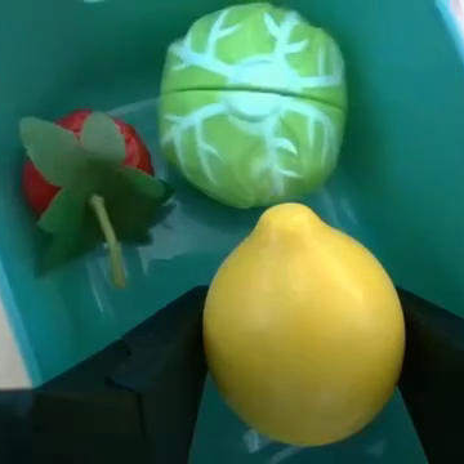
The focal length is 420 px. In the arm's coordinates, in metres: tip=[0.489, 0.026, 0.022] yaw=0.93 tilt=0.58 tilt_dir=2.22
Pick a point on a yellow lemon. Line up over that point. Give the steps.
Yellow lemon: at (304, 324)
Spot straight below the gripper: (301, 308)
Error right in the picture ≈ -0.007 m
Error up in the picture ≈ -0.004 m
Picture right, in the arm's axes = (cos(yaw), sin(yaw)) = (cos(0.93), sin(0.93)) = (0.598, 0.802)
Picture up, in the arm's axes = (-sin(yaw), cos(yaw)) = (-0.802, 0.598)
Move = error right × picture right + error up × picture up = -0.007 × (0.598, 0.802) + (-0.004) × (-0.802, 0.598) = (-0.001, -0.008) m
Target = tip + move = (0.489, 0.026) + (-0.001, -0.008) = (0.488, 0.018) m
Distance to move = √((-0.001)² + (-0.008)²) = 0.008 m
Lined up before the move (within 0.02 m)? 0.008 < 0.02, so yes
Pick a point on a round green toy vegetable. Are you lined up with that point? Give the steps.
Round green toy vegetable: at (253, 103)
Spot straight below the gripper: (301, 308)
Error right in the picture ≈ -0.016 m
Error up in the picture ≈ 0.044 m
Picture right, in the arm's axes = (cos(yaw), sin(yaw)) = (cos(0.93), sin(0.93)) = (0.598, 0.802)
Picture up, in the arm's axes = (-sin(yaw), cos(yaw)) = (-0.802, 0.598)
Move = error right × picture right + error up × picture up = -0.016 × (0.598, 0.802) + 0.044 × (-0.802, 0.598) = (-0.045, 0.013) m
Target = tip + move = (0.489, 0.026) + (-0.045, 0.013) = (0.444, 0.039) m
Distance to move = √((-0.045)² + 0.013²) = 0.047 m
Lined up (within 0.02 m)? 0.047 ≥ 0.02, so no
